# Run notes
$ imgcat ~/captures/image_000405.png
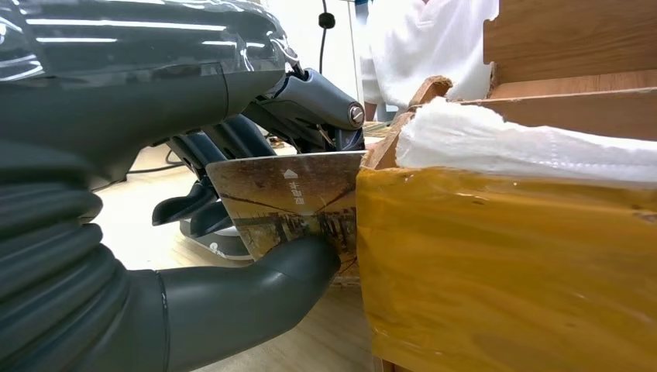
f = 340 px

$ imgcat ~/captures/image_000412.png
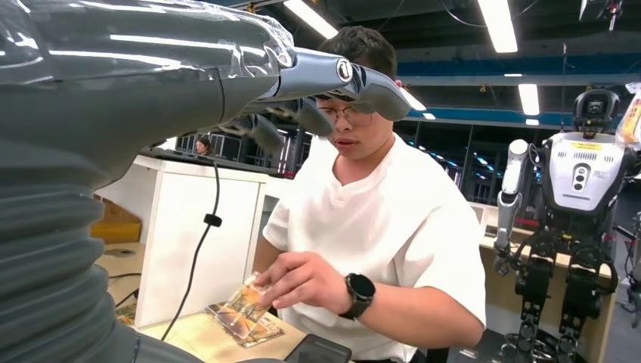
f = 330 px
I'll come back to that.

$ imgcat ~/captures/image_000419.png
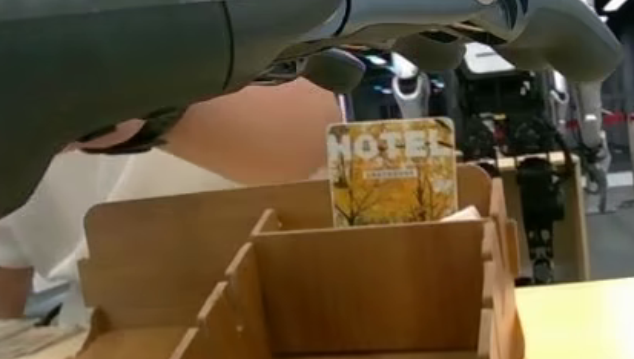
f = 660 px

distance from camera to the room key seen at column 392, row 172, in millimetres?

276 millimetres

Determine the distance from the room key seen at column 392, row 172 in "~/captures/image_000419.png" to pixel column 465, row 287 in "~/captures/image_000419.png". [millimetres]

59 millimetres

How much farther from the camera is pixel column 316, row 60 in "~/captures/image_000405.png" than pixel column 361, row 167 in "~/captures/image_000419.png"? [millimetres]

275 millimetres

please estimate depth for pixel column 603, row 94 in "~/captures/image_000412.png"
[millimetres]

1612 millimetres

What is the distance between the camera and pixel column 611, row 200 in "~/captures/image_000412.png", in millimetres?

1479 millimetres

